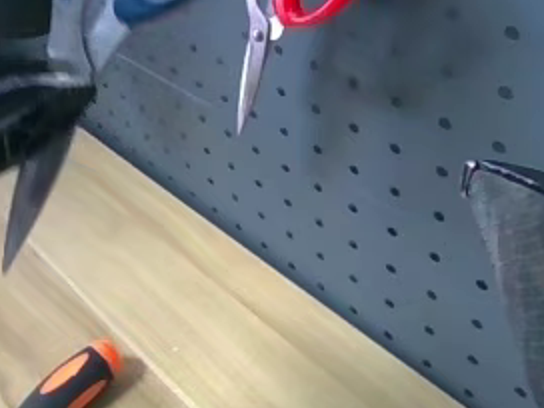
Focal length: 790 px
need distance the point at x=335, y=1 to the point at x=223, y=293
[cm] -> 24.6
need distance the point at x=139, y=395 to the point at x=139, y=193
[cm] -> 17.6
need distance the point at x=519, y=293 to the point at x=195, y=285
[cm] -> 39.2
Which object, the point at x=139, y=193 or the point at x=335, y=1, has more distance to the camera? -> point at x=139, y=193
